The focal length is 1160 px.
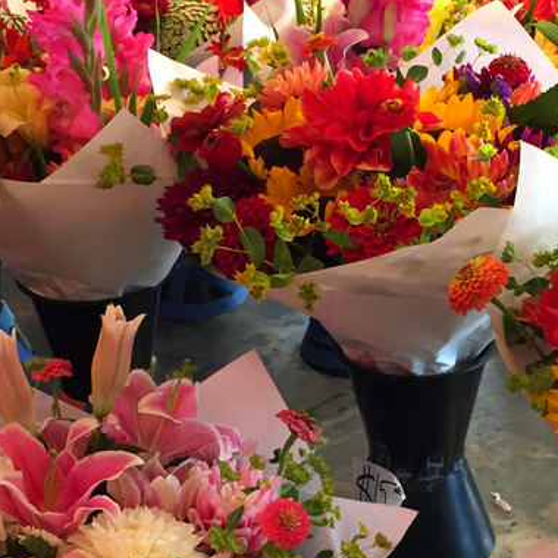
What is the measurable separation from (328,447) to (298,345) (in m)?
0.32

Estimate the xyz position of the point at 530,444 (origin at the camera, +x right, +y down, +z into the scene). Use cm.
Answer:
(35, 23, 158)

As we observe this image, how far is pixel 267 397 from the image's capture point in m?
1.00

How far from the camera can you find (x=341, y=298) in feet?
3.69

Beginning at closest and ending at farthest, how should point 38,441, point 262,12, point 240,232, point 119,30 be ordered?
point 38,441
point 240,232
point 119,30
point 262,12

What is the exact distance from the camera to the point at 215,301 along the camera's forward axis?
193cm

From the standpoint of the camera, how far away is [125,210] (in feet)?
4.32

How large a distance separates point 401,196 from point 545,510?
1.85ft

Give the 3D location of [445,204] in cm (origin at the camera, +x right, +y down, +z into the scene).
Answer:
(15, -7, 106)

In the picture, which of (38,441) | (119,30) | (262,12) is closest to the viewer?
(38,441)

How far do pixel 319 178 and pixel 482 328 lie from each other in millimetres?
246

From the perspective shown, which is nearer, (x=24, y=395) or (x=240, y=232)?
(x=24, y=395)

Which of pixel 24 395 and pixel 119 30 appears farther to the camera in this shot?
pixel 119 30

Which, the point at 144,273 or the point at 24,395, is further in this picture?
the point at 144,273

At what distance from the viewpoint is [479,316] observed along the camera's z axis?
119 cm

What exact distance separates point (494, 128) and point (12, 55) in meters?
0.69

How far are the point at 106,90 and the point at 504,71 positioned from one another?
1.50 feet

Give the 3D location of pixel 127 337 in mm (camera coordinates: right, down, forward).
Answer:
(-108, 42, 847)

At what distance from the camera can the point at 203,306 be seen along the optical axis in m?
1.92

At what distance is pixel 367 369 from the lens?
4.11 ft

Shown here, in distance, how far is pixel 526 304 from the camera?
92 cm

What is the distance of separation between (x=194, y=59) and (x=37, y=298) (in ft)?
1.57

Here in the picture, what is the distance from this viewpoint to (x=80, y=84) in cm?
134
